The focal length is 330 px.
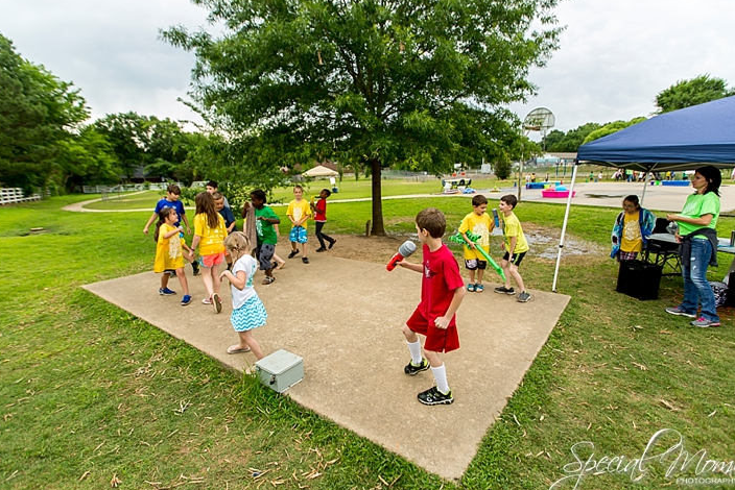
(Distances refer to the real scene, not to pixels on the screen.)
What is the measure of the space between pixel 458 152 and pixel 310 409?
6781 mm

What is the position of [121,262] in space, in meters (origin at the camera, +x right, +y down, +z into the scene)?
(-5.55, 0.38, 7.51)

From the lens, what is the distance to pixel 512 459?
2172 millimetres

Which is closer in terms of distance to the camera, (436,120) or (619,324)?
(619,324)

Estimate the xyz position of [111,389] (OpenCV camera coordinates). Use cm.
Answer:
(-232, 131, 303)

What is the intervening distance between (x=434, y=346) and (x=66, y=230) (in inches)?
606

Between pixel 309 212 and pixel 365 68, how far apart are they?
3.86 meters

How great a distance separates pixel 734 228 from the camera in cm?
920

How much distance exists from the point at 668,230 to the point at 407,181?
40.7 m

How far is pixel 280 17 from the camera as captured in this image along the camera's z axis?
6.76m

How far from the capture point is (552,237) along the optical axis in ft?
30.9

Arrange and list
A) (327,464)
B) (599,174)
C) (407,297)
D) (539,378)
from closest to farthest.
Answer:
(327,464), (539,378), (407,297), (599,174)

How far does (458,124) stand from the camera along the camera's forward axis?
759cm

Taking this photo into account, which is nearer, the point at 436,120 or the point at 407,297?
the point at 407,297

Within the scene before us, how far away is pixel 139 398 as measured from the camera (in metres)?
2.90

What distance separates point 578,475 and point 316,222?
21.8 ft

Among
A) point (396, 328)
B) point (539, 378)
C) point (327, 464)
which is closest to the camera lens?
point (327, 464)

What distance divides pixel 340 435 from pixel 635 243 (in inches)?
207

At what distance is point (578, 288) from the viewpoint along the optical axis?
535 cm

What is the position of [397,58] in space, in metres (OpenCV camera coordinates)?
(0.60, -3.70, 6.49)

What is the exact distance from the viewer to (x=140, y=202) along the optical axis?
83.6 ft

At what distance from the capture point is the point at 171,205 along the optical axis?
18.2 ft

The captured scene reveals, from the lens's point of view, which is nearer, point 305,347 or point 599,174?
point 305,347
